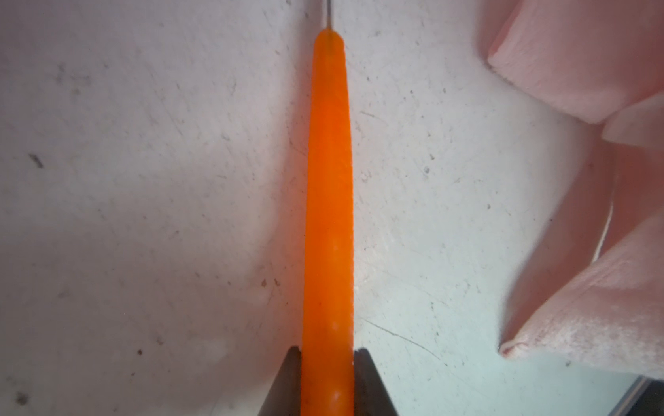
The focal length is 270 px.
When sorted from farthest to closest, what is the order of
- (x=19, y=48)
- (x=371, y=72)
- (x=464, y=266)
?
(x=464, y=266), (x=371, y=72), (x=19, y=48)

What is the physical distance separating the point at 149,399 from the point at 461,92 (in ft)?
0.554

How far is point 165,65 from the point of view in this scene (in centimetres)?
8.1

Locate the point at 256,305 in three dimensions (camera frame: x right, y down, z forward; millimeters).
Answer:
(-29, 34, 99)

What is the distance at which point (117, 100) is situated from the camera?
0.077 meters

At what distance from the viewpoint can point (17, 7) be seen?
0.221 feet

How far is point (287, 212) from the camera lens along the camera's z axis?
0.100m

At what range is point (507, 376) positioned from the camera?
158 mm

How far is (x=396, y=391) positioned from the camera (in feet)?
0.417

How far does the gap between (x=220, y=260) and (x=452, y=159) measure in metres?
0.108

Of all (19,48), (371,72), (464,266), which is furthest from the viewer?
(464,266)

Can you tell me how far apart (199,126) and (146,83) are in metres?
0.018

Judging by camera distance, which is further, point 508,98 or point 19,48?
point 508,98

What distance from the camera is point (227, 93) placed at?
88mm

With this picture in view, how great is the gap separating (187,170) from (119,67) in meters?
0.032

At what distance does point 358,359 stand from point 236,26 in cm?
10.9

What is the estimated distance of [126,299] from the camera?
0.082m

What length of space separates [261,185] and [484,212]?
11.2cm

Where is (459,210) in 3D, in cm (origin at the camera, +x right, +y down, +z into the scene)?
(6.1, 0.1, 13.1)

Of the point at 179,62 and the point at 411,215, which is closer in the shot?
the point at 179,62

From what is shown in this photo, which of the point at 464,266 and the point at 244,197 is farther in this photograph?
the point at 464,266

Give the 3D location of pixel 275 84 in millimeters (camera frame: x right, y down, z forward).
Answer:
(-20, -41, 94)

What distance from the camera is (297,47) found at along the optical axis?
95 mm
